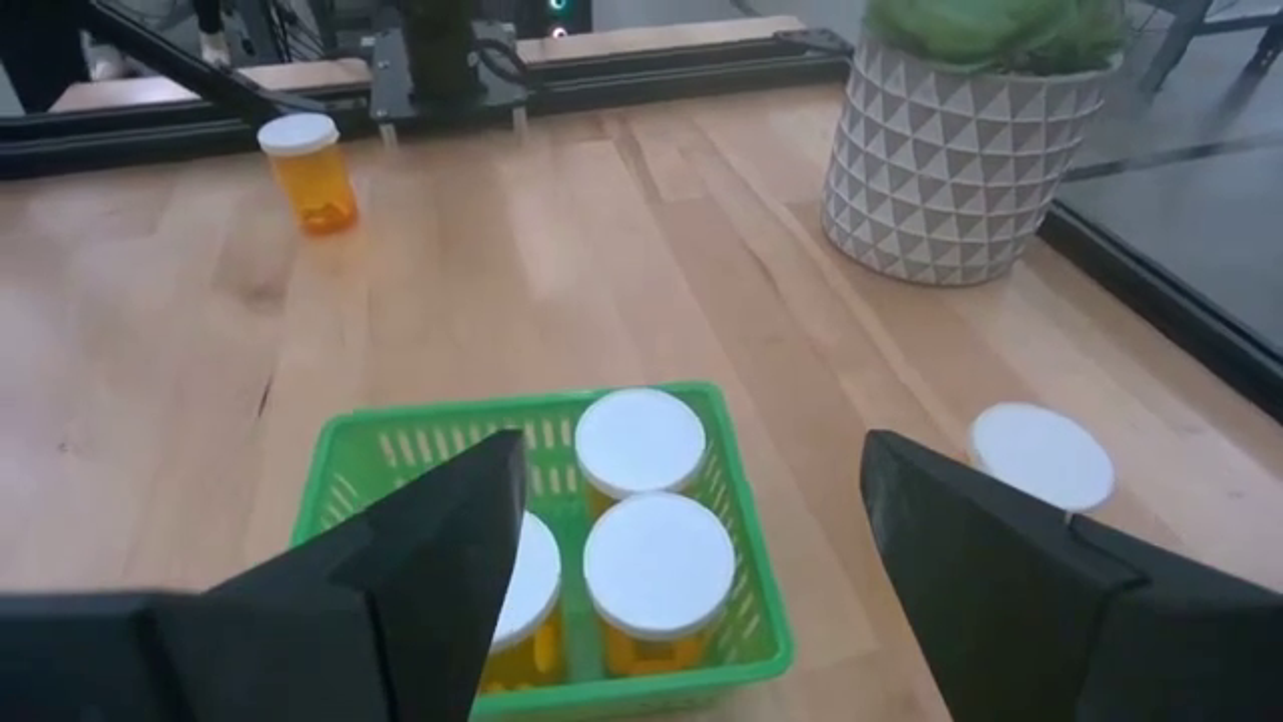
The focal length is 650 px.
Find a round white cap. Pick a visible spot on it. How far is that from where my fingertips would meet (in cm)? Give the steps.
Where the fingertips would meet: pixel (700, 471), depth ≈ 10.9 cm
Round white cap: pixel (638, 430), depth ≈ 22.7 cm
Ahead = object depth - fingertip depth = 22.7 - 10.9 = 11.8 cm
Right of the fingertips ≈ -1.0 cm
Down from the fingertips ≈ 0.6 cm
Distance = √(ahead² + right² + down²) = √(11.8² + (-1.0)² + 0.6²) = 11.9 cm
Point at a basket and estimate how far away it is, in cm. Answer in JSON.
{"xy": [381, 444], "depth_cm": 25.1}
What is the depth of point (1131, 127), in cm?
266.4
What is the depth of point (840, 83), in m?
0.611
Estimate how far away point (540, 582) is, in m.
0.183
